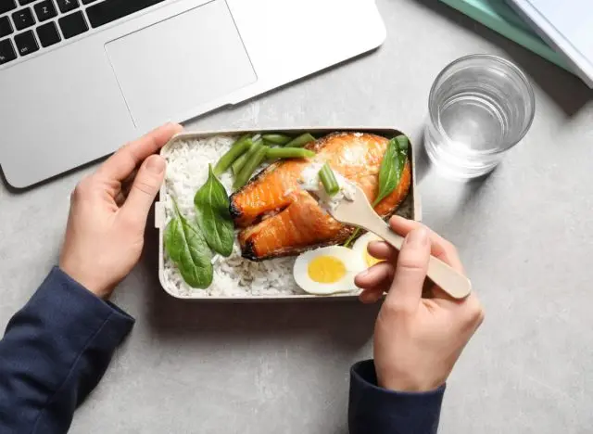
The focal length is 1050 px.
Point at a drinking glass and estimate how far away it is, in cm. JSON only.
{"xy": [476, 114], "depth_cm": 84.3}
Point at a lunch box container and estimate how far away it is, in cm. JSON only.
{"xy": [318, 132], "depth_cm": 80.7}
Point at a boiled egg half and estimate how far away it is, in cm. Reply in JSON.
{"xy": [327, 270], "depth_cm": 79.1}
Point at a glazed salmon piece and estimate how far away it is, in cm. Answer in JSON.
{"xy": [297, 209], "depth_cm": 78.4}
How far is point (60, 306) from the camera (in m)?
0.781
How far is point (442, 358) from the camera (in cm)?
72.8
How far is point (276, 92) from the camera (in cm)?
84.6
